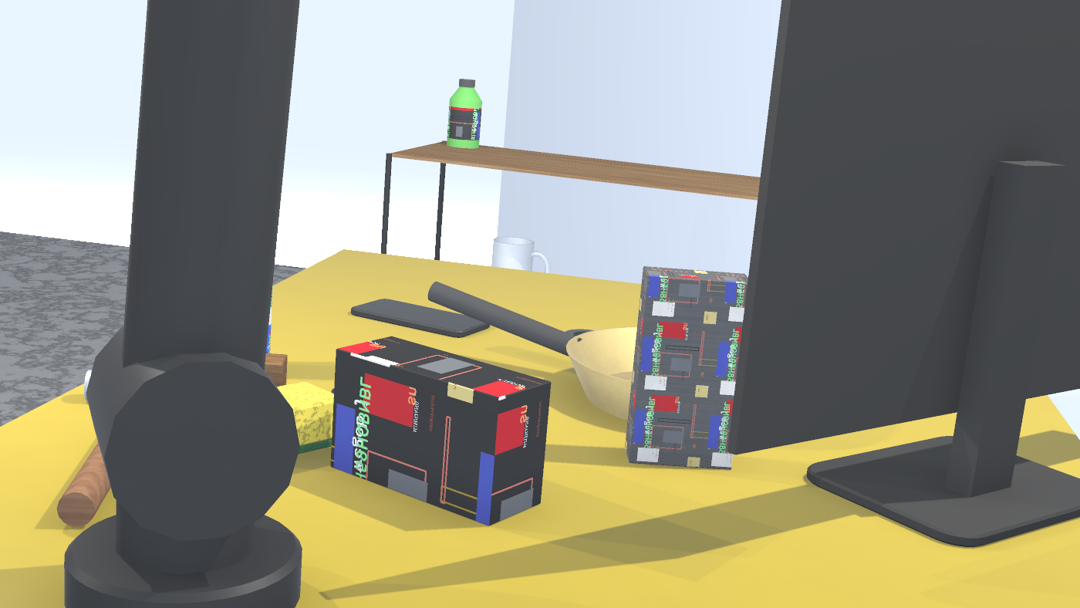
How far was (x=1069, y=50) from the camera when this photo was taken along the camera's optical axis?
1.04 metres

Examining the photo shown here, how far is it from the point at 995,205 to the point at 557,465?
15.97 inches

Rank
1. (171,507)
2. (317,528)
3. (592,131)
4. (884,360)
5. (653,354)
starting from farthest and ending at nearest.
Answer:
(592,131)
(653,354)
(884,360)
(317,528)
(171,507)

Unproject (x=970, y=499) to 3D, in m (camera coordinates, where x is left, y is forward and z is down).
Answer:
(-0.348, 1.048, 0.158)

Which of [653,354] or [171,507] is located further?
[653,354]

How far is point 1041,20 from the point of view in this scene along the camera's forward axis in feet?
3.30

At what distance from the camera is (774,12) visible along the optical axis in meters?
4.52

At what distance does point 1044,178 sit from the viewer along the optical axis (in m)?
1.01

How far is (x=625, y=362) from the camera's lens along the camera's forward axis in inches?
53.50

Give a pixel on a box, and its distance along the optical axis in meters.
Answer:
(685,367), 1.078 meters

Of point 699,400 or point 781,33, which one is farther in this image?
point 699,400

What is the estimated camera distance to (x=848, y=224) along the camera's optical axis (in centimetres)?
92.6

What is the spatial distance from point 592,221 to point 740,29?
1.24 m

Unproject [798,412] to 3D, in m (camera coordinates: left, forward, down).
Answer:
(-0.187, 0.941, 0.078)

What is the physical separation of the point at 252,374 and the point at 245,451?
0.04m

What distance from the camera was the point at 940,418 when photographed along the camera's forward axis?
1.30 meters

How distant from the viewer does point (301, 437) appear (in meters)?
1.05

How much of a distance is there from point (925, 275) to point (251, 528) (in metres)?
0.54
